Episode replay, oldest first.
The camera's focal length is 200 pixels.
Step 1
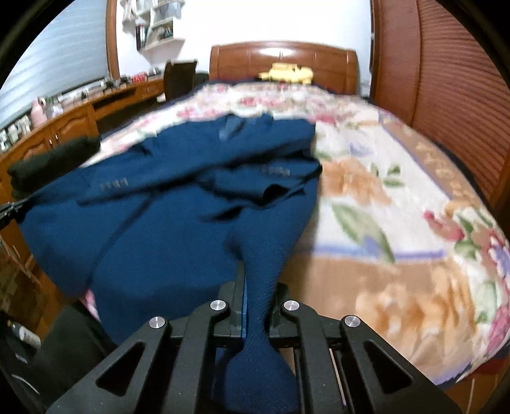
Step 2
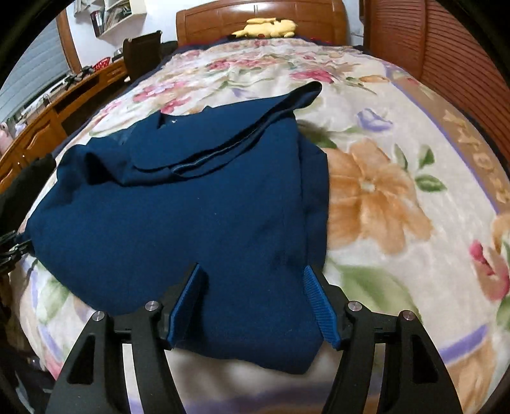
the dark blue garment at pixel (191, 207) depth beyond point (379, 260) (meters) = 0.027
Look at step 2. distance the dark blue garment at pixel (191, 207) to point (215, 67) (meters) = 0.726
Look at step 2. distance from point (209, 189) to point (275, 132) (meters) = 0.081
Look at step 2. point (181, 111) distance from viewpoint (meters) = 0.333
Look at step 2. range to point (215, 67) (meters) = 0.616
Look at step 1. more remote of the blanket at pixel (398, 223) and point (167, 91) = point (167, 91)
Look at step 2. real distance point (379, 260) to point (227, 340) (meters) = 0.112
